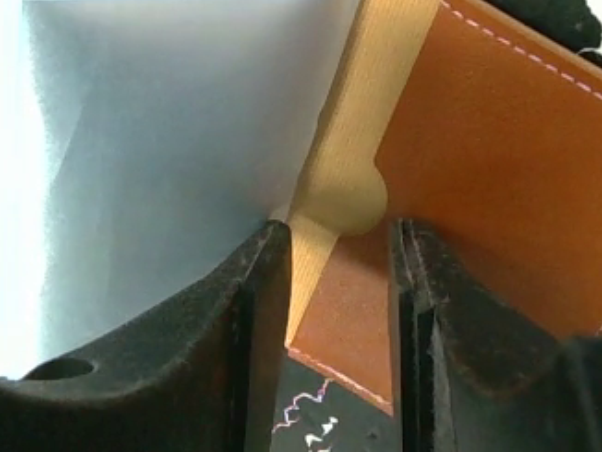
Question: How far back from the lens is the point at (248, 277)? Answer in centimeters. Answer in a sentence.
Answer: The camera is separated from the point at (248, 277) by 11.0 cm.

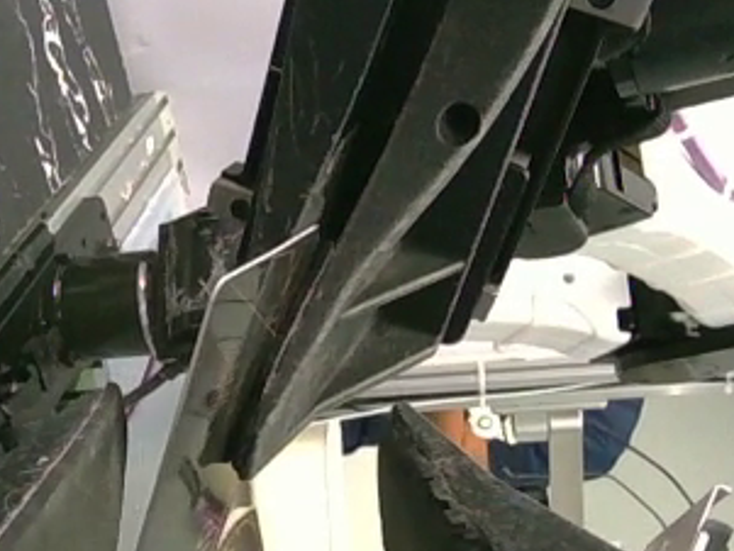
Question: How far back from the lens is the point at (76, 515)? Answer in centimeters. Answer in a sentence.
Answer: The camera is separated from the point at (76, 515) by 10.9 cm.

